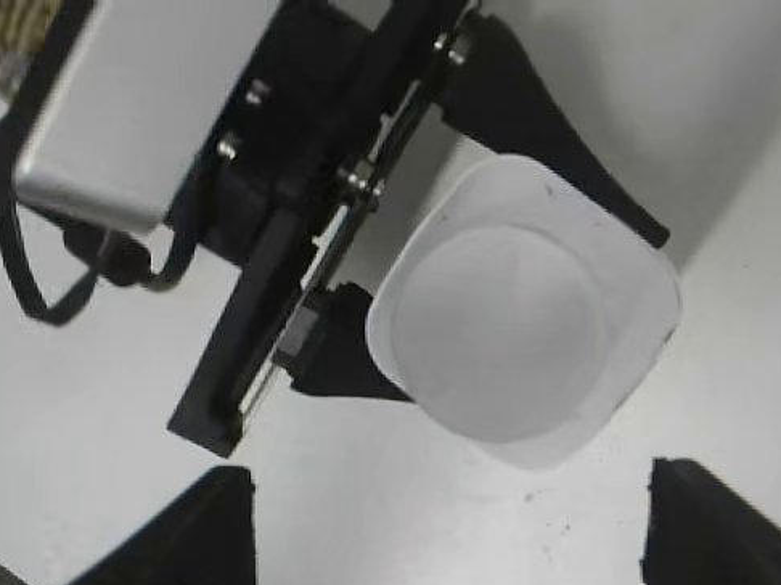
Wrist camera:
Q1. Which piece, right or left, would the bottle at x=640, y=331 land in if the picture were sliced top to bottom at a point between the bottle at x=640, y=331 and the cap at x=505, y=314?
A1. Right

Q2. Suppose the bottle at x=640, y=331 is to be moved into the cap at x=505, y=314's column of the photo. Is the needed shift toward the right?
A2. No

